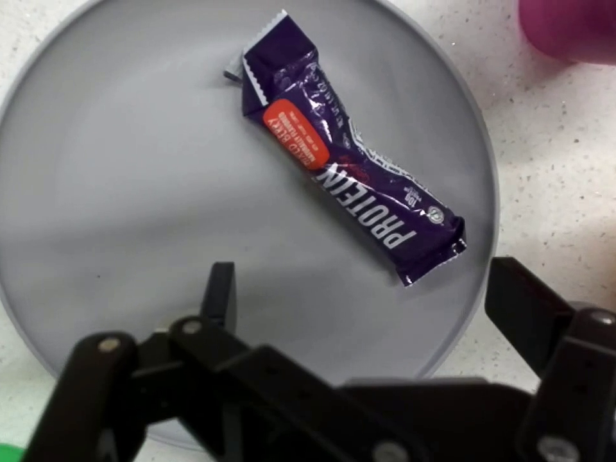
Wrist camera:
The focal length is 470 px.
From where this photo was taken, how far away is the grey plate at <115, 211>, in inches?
Depth: 9.6 in.
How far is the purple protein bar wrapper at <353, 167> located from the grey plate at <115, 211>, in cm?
I get 12.8 cm.
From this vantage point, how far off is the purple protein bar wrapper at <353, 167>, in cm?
I'd say 22.3 cm.
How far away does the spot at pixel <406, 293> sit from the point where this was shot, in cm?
Looks like 27.0 cm.
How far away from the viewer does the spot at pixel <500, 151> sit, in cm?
I'd say 25.8 cm.
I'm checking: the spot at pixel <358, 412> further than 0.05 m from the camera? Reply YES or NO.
YES
